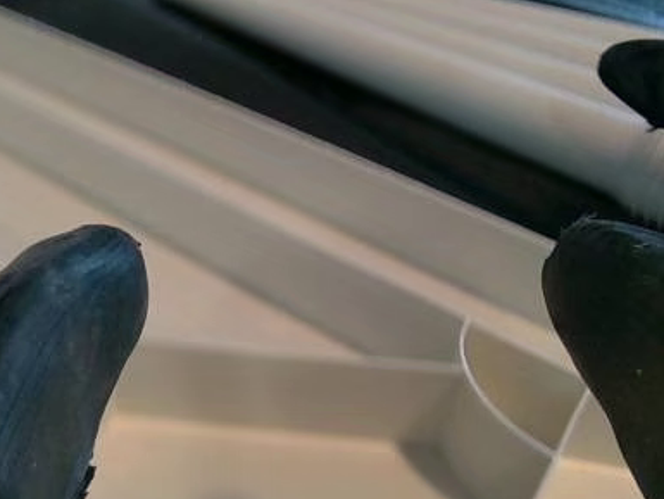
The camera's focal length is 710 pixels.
depth of the surface at (x=307, y=14) ... 17.0 in
depth reading for the surface at (x=325, y=199) ... 11.7 in
the surface at (x=388, y=403)-to-surface at (x=533, y=49) depth gap ... 8.3 in
more distant of the surface at (x=504, y=166) / the surface at (x=200, y=256) ... The surface at (x=504, y=166)
